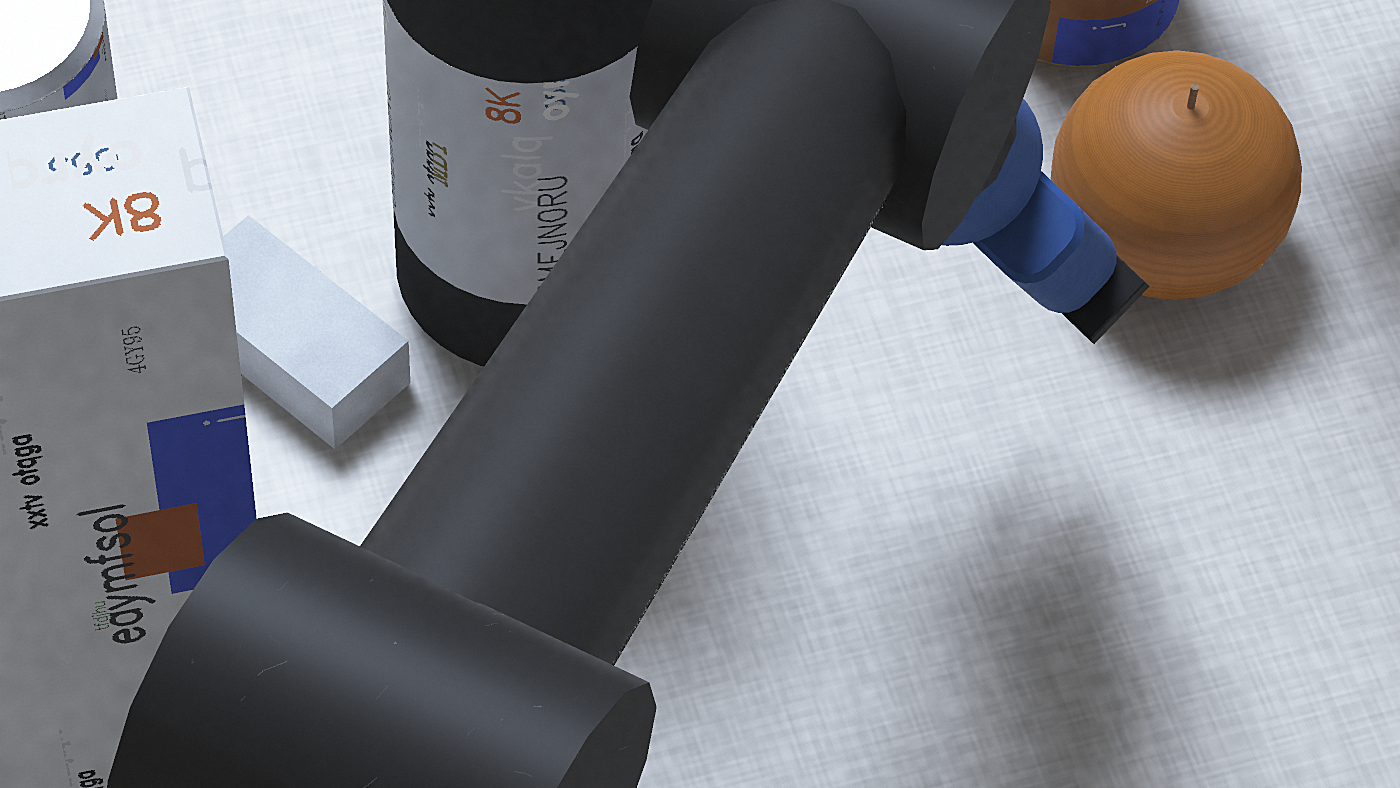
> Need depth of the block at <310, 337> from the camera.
Approximately 4.4 feet
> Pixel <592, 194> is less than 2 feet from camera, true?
No
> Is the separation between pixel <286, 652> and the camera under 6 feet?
Yes
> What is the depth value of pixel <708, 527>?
Approximately 4.4 feet
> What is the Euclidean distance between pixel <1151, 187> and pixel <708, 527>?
Approximately 0.6 feet
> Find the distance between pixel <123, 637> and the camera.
Approximately 3.8 feet
